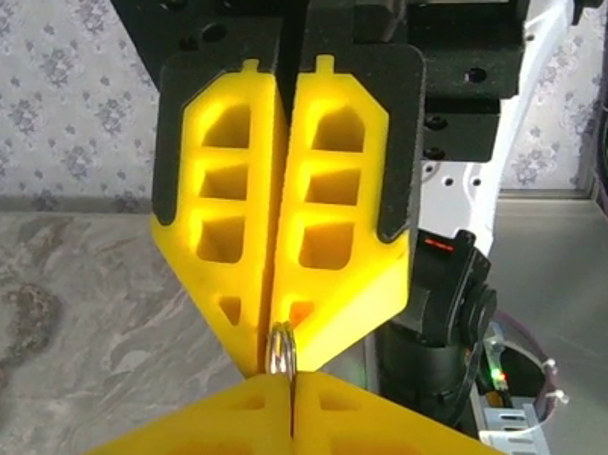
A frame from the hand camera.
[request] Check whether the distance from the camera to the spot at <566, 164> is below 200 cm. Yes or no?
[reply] Yes
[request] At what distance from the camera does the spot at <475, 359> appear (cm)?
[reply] 42.8 cm
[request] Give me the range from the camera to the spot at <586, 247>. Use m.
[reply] 0.651 m
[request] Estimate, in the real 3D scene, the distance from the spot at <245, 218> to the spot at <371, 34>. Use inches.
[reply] 1.8 in
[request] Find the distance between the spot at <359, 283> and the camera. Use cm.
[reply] 11.3 cm
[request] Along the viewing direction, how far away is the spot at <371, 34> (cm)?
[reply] 12.0 cm
